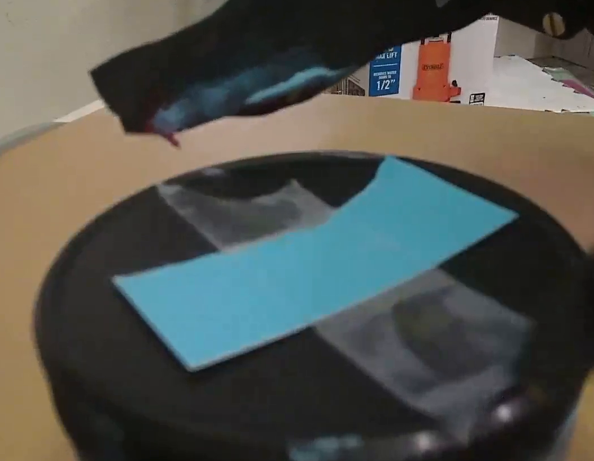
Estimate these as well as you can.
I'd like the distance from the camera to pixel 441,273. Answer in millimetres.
69 mm
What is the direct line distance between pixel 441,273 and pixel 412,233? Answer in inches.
0.4 in
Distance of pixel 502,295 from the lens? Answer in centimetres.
6.4 cm
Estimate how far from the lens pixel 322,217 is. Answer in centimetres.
8.2 cm
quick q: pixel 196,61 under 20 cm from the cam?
yes
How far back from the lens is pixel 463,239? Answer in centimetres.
7.4 cm
